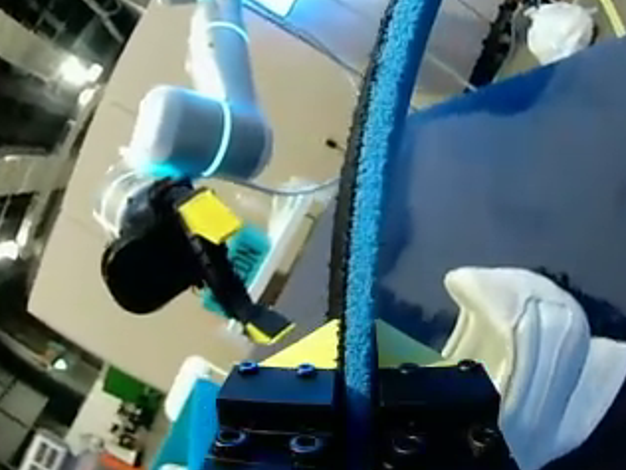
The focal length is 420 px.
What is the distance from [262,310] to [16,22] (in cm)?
524.0

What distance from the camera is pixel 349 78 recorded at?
2117 mm

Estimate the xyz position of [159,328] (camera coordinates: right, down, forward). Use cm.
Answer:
(-96.7, 61.0, 248.7)

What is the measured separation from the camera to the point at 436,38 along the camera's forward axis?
2.210 meters

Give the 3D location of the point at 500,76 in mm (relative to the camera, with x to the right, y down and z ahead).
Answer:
(1078, -894, 2115)

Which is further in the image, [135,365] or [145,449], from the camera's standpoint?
[145,449]

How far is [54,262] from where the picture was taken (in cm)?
234.1

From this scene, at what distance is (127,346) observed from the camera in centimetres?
249.5

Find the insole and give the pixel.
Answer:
(383, 74)

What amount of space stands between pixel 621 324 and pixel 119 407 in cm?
704.2

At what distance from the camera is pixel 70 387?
6002 mm

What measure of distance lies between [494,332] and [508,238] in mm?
198

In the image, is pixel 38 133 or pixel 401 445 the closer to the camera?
pixel 401 445

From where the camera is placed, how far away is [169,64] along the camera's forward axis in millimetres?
2029

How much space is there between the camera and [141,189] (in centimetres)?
40.1

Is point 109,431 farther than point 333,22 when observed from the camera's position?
Yes

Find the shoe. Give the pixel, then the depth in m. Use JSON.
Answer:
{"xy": [531, 342], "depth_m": 0.189}

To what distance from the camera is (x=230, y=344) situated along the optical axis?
8.367 ft

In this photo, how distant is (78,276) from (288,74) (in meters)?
1.800
